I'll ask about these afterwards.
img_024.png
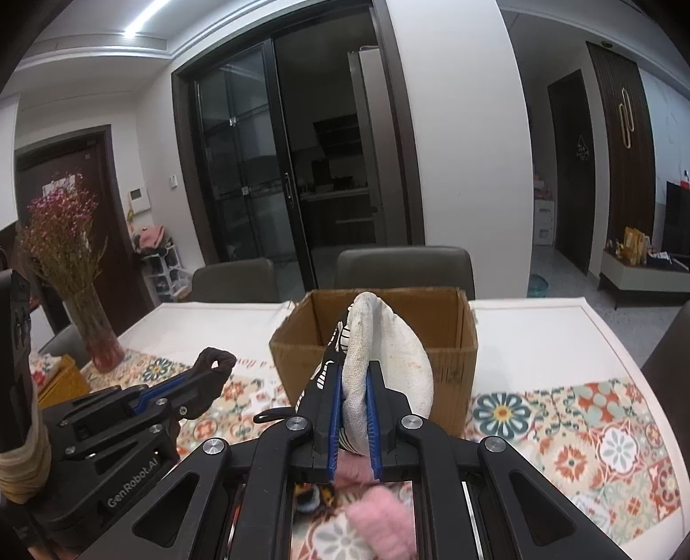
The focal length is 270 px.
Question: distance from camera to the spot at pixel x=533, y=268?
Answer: 230 centimetres

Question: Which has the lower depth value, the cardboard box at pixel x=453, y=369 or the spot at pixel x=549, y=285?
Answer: The cardboard box at pixel x=453, y=369

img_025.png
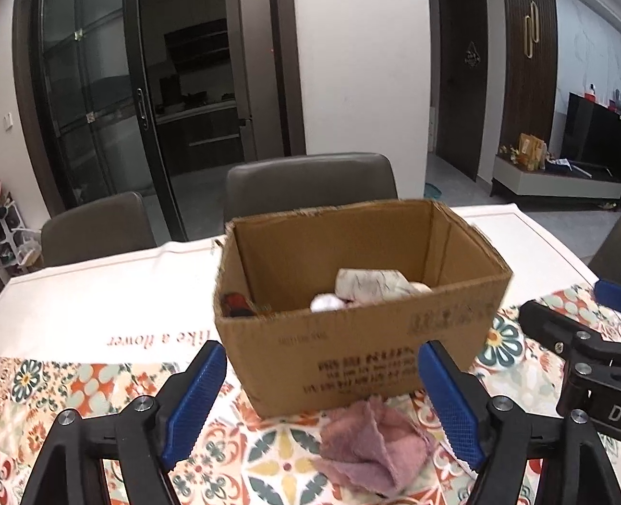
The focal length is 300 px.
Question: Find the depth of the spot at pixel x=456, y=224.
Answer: 27 centimetres

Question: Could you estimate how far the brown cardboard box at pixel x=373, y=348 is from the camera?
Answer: 21 centimetres

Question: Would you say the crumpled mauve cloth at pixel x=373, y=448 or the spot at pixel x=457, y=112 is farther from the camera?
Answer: The spot at pixel x=457, y=112

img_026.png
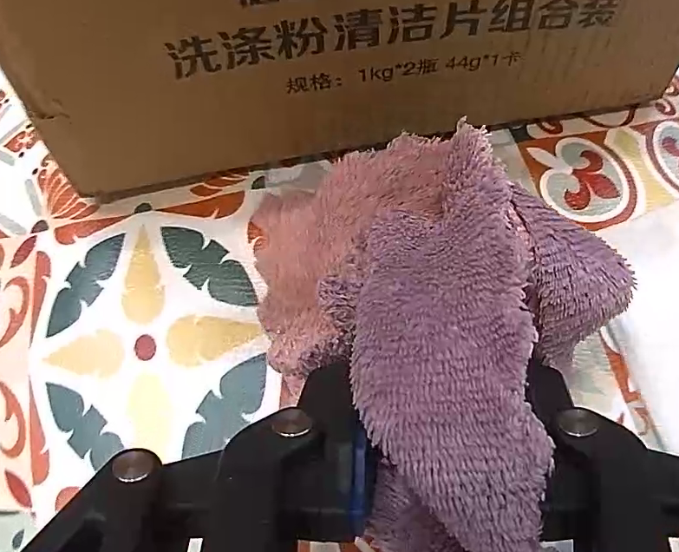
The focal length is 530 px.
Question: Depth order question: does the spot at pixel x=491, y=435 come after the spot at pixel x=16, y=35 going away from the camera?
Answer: No

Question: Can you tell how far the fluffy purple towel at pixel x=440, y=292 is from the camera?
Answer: 9 centimetres

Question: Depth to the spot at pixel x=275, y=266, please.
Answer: 13 centimetres

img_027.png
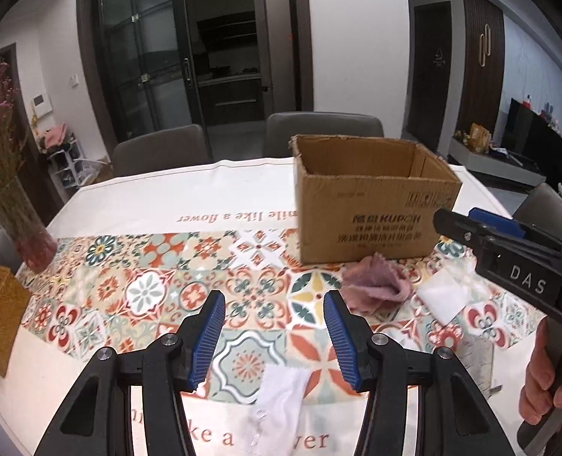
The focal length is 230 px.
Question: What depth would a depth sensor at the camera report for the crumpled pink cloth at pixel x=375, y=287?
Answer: 26 centimetres

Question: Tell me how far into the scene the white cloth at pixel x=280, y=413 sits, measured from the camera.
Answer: 18 centimetres

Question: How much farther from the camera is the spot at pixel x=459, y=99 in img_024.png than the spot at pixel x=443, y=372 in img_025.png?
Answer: 91 centimetres

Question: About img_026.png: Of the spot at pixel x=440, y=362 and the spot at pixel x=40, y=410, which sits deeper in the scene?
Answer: The spot at pixel x=40, y=410

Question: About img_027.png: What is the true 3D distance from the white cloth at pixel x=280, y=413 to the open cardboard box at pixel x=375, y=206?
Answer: 26 centimetres

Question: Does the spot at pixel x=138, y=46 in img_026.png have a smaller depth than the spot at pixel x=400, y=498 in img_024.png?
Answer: Yes

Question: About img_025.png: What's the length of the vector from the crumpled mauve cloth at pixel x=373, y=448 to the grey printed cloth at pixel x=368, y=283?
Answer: 15 centimetres

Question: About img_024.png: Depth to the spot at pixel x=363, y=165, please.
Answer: 335 centimetres

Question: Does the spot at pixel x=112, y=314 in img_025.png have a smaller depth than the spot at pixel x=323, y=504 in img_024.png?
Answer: No

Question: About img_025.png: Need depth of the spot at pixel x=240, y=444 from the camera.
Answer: 24 centimetres

